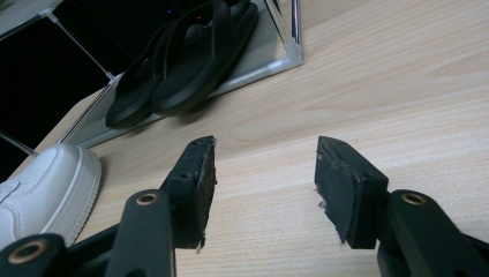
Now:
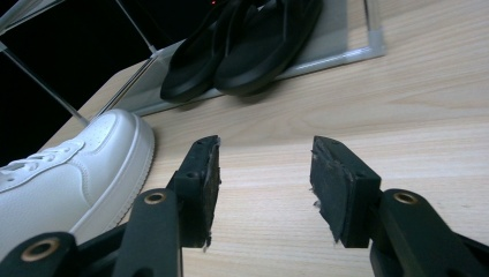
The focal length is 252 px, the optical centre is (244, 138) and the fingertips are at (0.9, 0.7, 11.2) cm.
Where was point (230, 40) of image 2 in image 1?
[167, 63]
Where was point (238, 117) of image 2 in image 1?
[178, 137]
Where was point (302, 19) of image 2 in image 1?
[234, 35]
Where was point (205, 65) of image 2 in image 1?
[147, 89]
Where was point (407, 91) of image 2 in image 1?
[318, 97]
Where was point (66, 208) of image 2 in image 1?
out of view
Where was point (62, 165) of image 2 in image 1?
out of view
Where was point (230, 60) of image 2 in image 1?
[167, 82]
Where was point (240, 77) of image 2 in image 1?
[173, 98]
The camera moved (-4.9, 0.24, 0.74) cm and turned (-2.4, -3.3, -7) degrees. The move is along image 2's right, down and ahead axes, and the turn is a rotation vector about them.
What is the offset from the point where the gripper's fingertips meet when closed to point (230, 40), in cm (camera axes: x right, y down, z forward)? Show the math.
Same point in image 1: (167, 63)
Lens distortion: small
Without the rotation = (167, 63) rotated by (2.4, 3.3, 7) degrees = (192, 45)
Parallax in x = 192 - 230 = -38 px
Pixels from centre = 192 - 244 = -52 px
Depth = (focal length * move right - pixels from centre * move ahead) / parallax = (252 * (-4.9) - (-52) * 0.74) / (-38) = (-1234.8 - (-38.48)) / (-38) = -1196.32 / (-38) = 31.5 cm
Right of the camera = (x - centre x) * depth / focal length = (230 - 244) * 31.5 / 252 = -1.8 cm
Down from the camera = (y - centre y) * depth / focal length = (40 - 138) * 31.5 / 252 = -12.2 cm
From the fingertips = (right, down, depth) - fingertips = (-1.8, -12.2, 31.5) - (0.9, 0.7, 11.2) = (-2.7, -12.9, 20.3) cm
Between the fingers? no
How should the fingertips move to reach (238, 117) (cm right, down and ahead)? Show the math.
Same point in image 1: (178, 137)
Lens distortion: small
Without the rotation = (178, 137) rotated by (2.4, 3.3, 7) degrees = (194, 119)
Parallax in x = 194 - 238 = -44 px
Pixels from centre = 194 - 244 = -50 px
Depth = (focal length * move right - pixels from centre * move ahead) / parallax = (252 * (-4.9) - (-50) * 0.74) / (-44) = (-1234.8 - (-37)) / (-44) = -1197.8 / (-44) = 27.2 cm
Right of the camera = (x - centre x) * depth / focal length = (238 - 244) * 27.2 / 252 = -0.6 cm
Down from the camera = (y - centre y) * depth / focal length = (117 - 138) * 27.2 / 252 = -2.3 cm
From the fingertips = (right, down, depth) - fingertips = (-0.6, -2.3, 27.2) - (0.9, 0.7, 11.2) = (-1.5, -3.0, 16.0) cm
Between the fingers? no
